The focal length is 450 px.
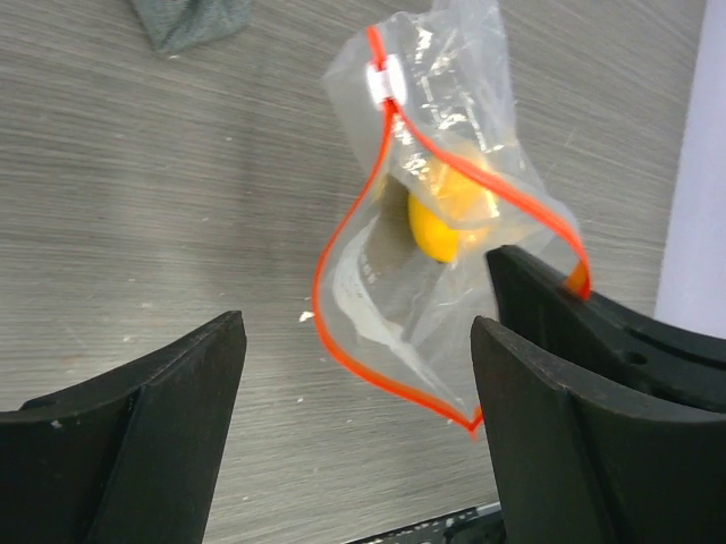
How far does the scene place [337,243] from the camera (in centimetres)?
32.6

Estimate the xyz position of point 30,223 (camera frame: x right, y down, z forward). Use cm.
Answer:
(-17.5, -2.6, 23.2)

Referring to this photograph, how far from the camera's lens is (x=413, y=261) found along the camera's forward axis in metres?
0.365

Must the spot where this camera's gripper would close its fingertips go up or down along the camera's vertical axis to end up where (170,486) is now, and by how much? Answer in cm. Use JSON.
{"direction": "down", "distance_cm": 2.8}

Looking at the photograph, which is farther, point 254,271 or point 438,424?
point 438,424

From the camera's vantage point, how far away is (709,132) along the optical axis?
60.0cm

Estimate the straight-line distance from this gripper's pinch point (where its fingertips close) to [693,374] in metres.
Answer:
0.122

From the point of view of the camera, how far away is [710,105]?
0.601m

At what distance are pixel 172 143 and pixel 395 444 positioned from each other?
0.950 feet

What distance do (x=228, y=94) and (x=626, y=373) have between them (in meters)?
0.261

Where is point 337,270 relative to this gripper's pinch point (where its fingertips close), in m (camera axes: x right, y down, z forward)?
(-0.017, -0.020, 0.177)

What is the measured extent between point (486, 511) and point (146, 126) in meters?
0.461

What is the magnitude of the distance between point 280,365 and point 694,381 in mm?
240

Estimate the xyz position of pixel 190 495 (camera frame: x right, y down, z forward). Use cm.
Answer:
(-4.0, 5.2, 10.3)

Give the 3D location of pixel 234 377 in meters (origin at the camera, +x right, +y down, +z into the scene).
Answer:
(-0.040, 0.032, 0.137)

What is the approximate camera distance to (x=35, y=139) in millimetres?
229

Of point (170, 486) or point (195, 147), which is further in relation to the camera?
point (195, 147)

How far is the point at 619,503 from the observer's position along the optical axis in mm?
66

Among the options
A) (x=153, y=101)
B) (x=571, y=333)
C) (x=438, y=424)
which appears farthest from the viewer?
(x=438, y=424)

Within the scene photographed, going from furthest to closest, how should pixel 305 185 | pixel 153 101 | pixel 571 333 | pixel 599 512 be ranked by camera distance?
pixel 305 185 → pixel 153 101 → pixel 571 333 → pixel 599 512

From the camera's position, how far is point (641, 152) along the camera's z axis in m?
0.529

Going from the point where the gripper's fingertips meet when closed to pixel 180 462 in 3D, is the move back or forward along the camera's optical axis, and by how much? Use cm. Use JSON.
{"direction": "back", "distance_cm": 5.2}

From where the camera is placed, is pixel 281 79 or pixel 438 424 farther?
pixel 438 424

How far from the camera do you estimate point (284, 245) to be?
12.12 inches

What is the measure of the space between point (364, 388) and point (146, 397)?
0.287 meters

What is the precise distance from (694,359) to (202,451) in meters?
0.174

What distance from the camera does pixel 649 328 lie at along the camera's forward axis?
0.183m
